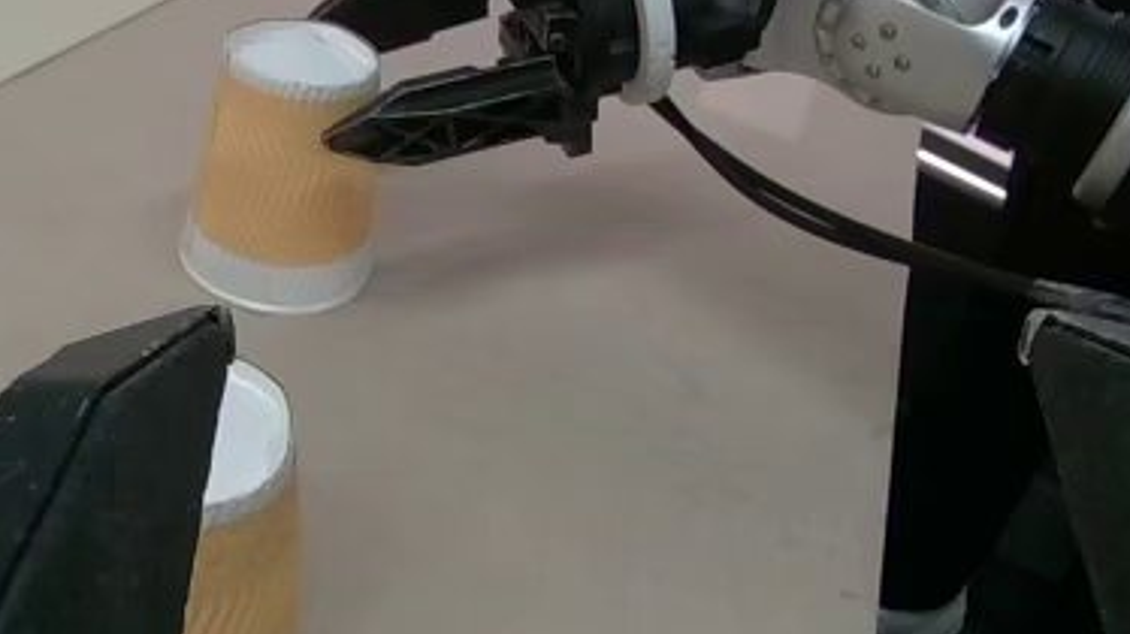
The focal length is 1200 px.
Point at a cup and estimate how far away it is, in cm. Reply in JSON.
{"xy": [279, 209], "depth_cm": 41.2}
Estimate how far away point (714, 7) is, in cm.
42.1
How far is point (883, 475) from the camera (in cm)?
42.2
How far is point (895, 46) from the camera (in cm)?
40.5
